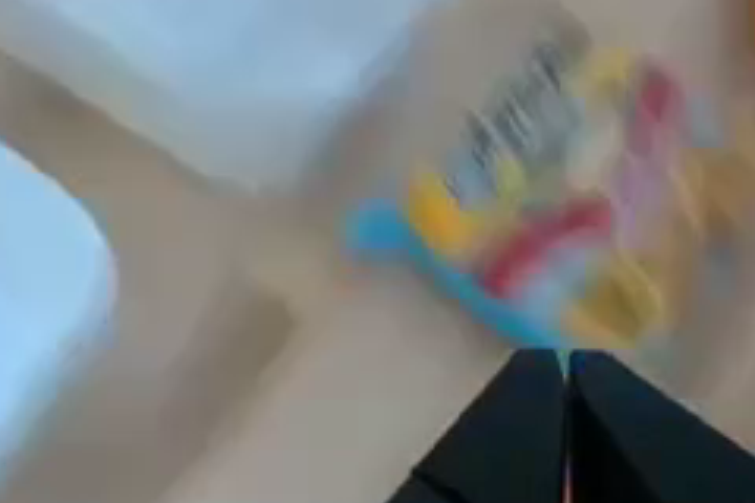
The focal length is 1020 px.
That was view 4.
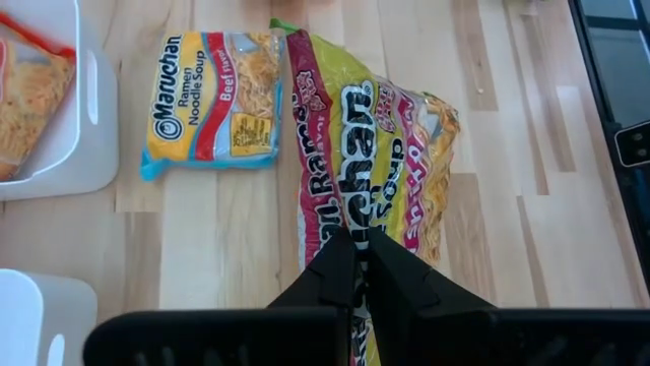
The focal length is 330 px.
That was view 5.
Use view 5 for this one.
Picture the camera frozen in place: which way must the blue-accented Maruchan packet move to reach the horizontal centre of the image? right
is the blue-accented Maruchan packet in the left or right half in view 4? right
